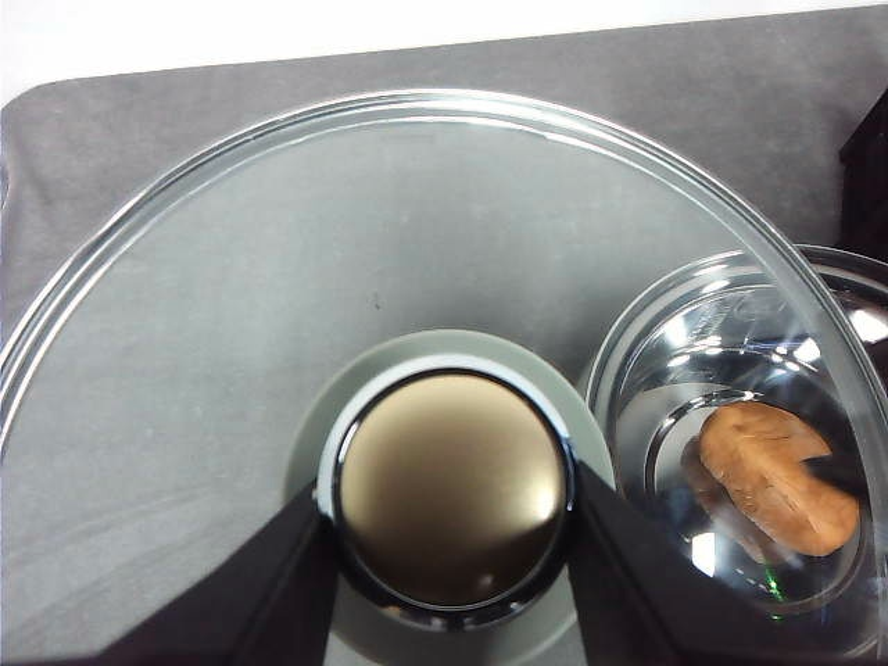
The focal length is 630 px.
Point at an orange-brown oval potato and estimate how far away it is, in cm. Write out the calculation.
Location: (756, 444)
Opposite edges: (743, 513), (819, 437)
Size in pixels = √((819 − 743)² + (513 − 437)²) = 107 px
Actual size ≈ 5.9 cm
Depth = focal length × actual size / size in pixels = 630 × 5.9 / 107 = 34.7 cm
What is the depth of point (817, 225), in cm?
53.3
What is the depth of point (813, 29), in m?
0.646
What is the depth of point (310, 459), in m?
0.127
